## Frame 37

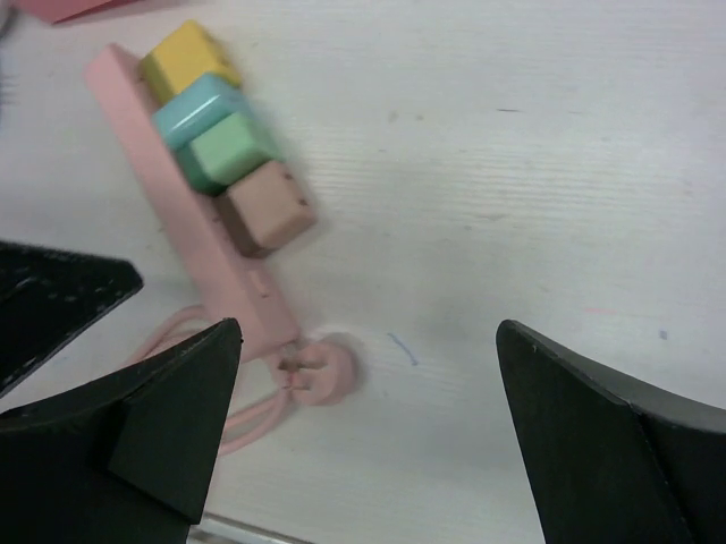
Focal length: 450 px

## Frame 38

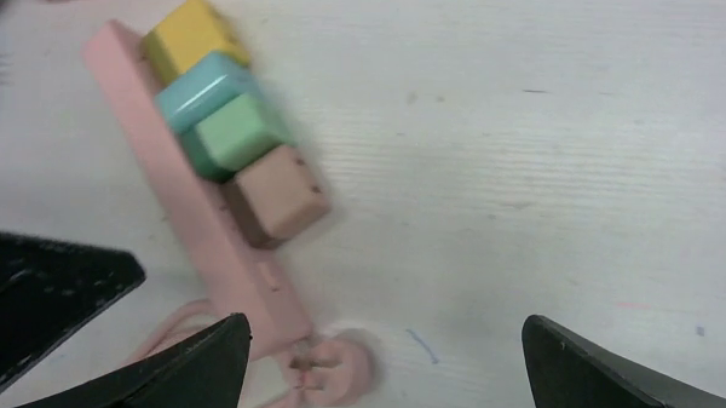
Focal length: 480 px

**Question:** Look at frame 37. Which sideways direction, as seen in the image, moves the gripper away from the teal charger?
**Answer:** right

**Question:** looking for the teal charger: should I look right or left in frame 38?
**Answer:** left

